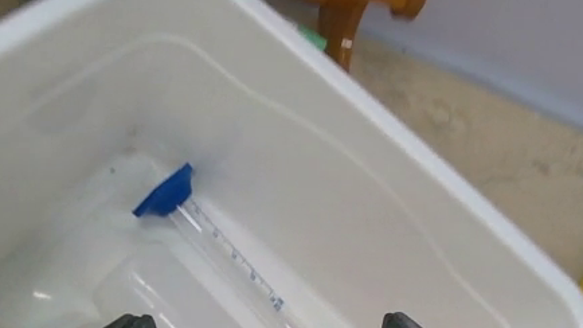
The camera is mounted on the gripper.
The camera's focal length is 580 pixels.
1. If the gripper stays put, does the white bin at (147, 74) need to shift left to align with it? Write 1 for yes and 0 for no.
0
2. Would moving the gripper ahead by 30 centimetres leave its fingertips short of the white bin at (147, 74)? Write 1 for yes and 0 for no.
0
